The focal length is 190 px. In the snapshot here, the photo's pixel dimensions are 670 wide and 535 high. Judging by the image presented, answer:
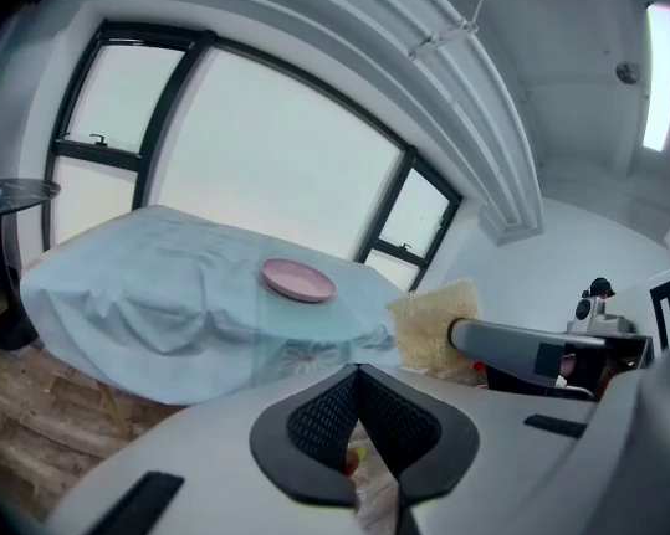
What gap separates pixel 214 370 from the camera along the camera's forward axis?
323 millimetres

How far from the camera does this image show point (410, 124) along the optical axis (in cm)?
104.6

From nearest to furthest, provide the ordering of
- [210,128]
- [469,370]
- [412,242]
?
1. [469,370]
2. [210,128]
3. [412,242]

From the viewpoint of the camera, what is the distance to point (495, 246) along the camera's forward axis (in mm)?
1966

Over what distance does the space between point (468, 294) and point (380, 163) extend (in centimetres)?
154.2

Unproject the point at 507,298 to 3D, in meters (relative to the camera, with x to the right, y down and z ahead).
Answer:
(2.094, 0.381, 1.718)

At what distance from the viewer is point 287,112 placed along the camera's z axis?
1.024 meters

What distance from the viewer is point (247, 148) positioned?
1.049m

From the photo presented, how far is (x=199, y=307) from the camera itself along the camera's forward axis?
0.331m

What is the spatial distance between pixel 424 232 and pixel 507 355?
1934 millimetres

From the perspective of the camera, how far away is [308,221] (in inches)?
54.35

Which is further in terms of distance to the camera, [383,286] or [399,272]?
[399,272]

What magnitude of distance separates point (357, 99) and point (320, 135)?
14.57 inches

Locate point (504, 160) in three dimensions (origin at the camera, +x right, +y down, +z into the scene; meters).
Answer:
(1.327, -0.880, 1.031)

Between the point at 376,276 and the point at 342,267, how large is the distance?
0.243 meters

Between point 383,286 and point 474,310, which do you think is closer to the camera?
point 474,310

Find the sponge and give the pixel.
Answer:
(435, 324)

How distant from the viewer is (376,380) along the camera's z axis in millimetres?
82
